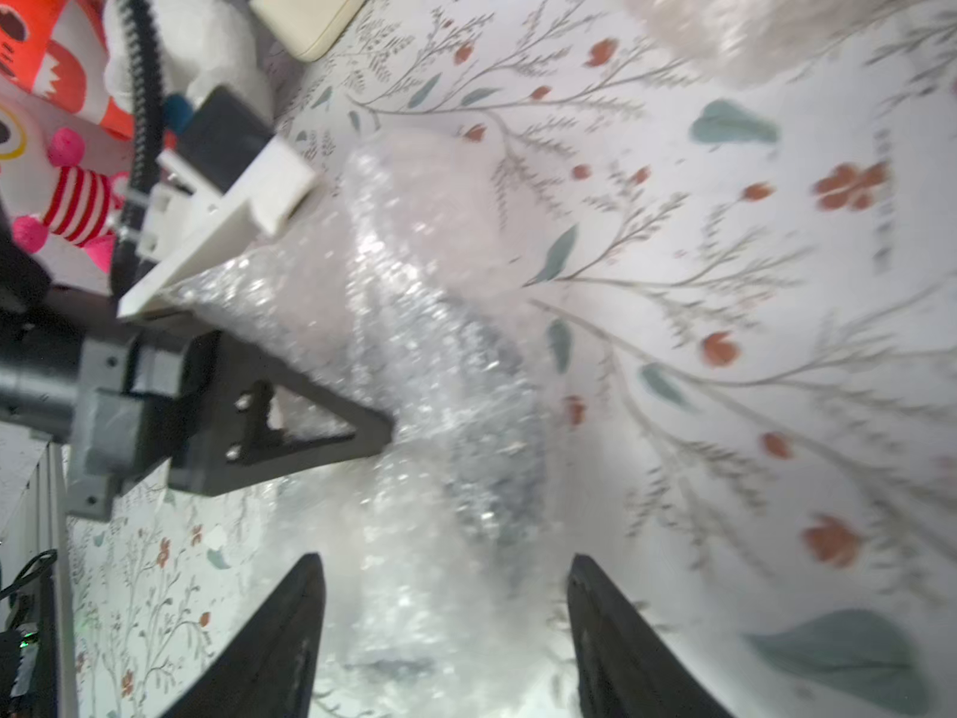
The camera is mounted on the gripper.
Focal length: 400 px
end effector centering move for the bubble wrap @ (380, 297) - left 2.8 centimetres, up 3.3 centimetres
the bubble wrap @ (380, 297) approach depth from fingertips - 9.2 centimetres
